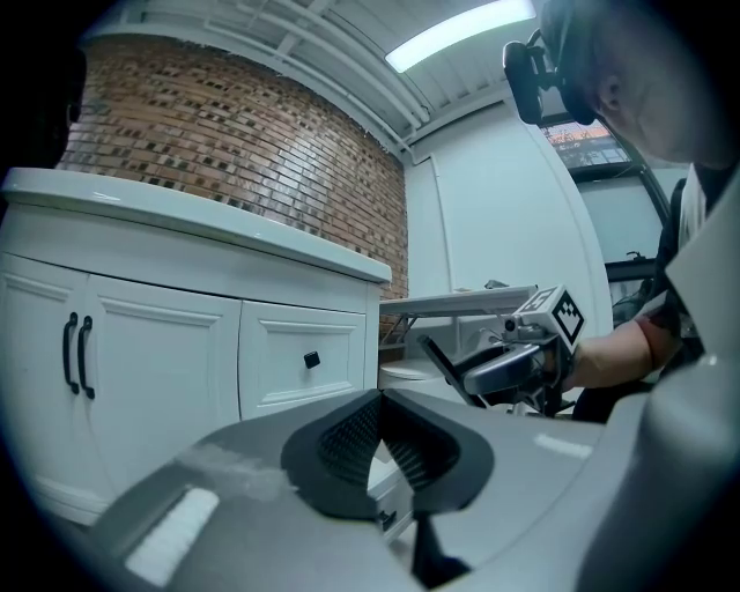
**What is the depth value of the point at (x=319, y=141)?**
Somewhere near 91.3 cm.

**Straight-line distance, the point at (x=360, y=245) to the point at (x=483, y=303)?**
That's roughly 78.9 cm.

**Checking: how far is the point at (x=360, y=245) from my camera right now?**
The point at (x=360, y=245) sits about 109.4 cm away.

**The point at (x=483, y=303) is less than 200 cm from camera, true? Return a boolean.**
True

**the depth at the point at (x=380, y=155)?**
It's roughly 137.1 cm from the lens.

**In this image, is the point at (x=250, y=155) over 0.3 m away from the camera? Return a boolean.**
True

